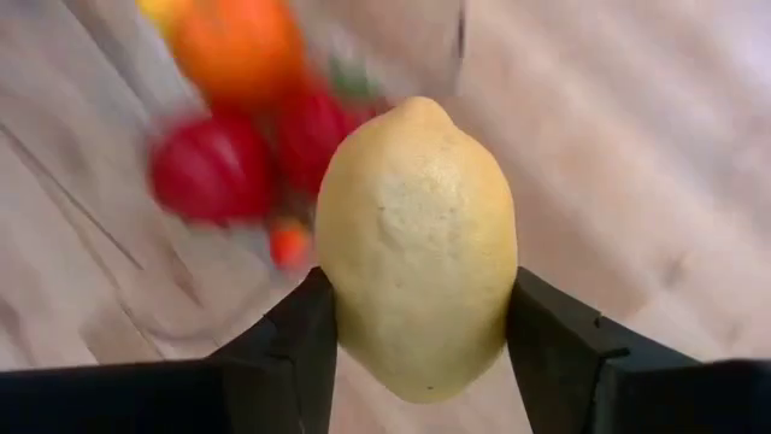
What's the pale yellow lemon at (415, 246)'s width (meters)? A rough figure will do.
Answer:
0.05 m
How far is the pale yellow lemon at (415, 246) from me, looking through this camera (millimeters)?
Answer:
84 mm
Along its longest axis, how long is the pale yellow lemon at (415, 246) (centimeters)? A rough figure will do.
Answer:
7 cm
